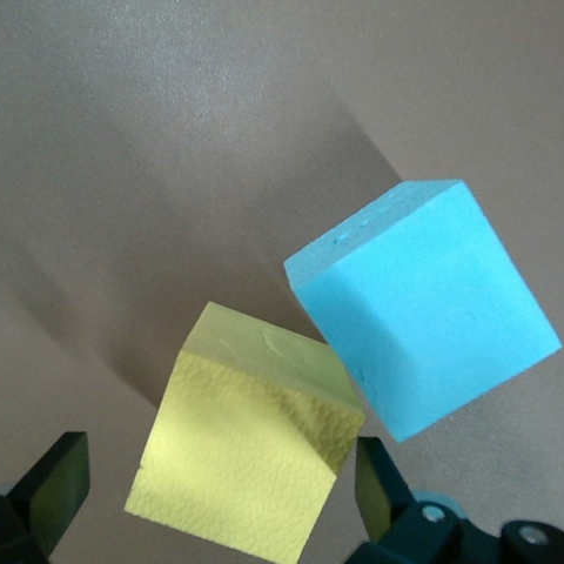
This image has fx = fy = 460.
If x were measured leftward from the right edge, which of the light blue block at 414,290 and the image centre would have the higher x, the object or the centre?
the centre
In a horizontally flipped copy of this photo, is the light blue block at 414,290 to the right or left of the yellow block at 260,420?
left
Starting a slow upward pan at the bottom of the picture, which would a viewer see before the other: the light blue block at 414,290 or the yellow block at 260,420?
the yellow block
